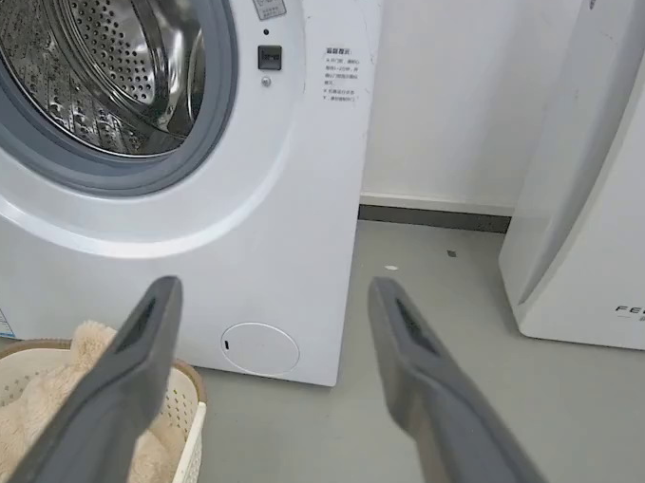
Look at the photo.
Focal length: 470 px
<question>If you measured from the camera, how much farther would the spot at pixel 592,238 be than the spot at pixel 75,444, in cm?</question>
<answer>61.9 cm</answer>
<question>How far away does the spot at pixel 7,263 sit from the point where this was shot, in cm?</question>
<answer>60.6 cm</answer>
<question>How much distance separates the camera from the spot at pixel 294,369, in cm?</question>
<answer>66.7 cm</answer>
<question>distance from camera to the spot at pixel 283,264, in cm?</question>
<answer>55.8 cm</answer>
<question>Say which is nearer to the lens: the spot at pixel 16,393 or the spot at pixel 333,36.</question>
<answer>the spot at pixel 333,36</answer>
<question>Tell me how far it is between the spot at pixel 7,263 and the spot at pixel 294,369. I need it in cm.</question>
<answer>43.7 cm</answer>
